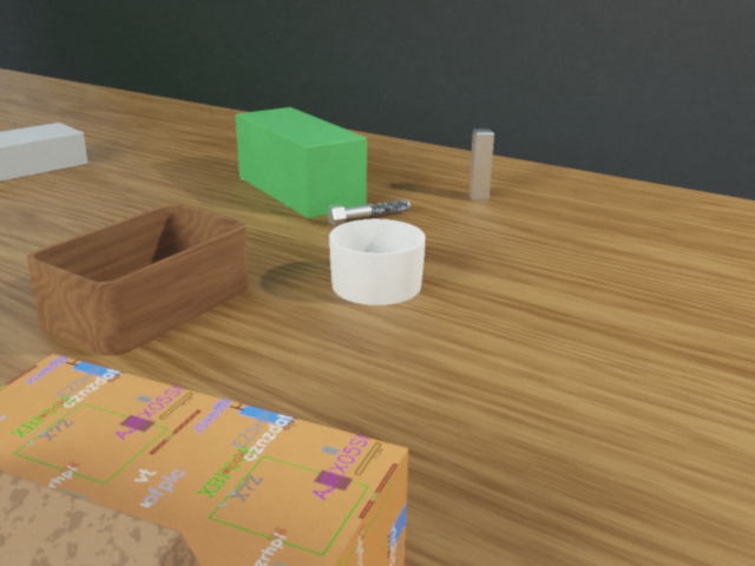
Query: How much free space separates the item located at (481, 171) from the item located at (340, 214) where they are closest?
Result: about 2.2 inches
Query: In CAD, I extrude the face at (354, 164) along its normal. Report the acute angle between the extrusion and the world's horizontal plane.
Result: about 0°
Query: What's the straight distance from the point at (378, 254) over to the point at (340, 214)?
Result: about 4.8 inches
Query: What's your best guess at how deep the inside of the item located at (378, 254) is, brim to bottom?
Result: about 1.0 inches
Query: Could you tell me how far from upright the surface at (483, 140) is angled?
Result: about 1°
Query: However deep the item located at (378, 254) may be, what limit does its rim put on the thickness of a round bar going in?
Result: about 1.9 inches
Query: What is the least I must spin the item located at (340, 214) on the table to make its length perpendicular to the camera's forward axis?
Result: about 24°
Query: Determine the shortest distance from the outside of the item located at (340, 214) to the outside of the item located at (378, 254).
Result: about 2.6 inches
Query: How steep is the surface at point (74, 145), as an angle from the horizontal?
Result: about 90°
